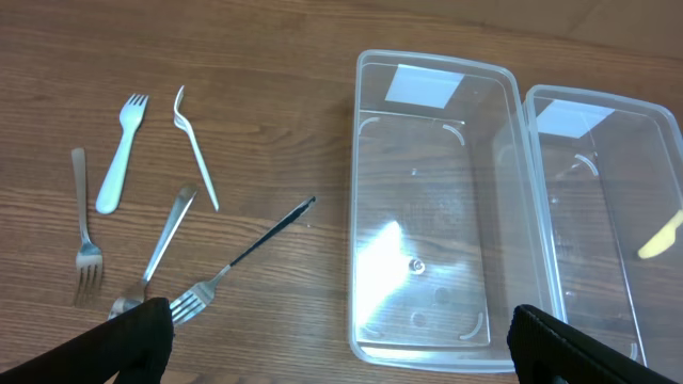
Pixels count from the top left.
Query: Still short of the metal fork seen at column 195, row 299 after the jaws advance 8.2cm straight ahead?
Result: yes
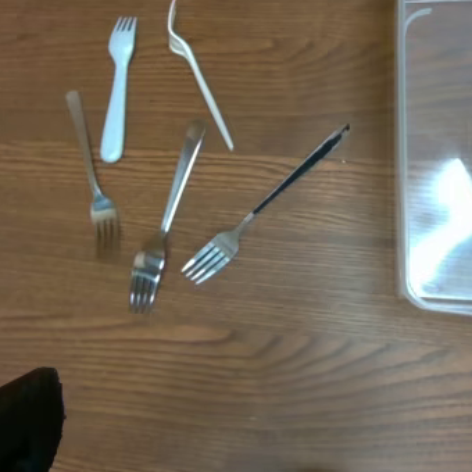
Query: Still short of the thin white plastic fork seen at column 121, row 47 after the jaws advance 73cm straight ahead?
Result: no
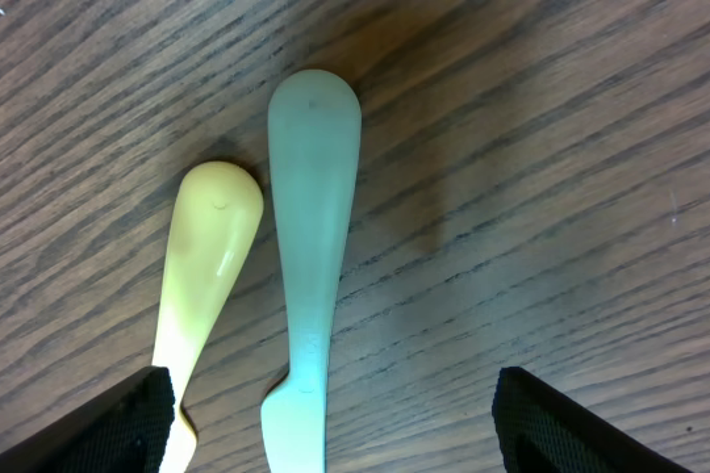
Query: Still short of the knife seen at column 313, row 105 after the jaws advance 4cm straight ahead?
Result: no
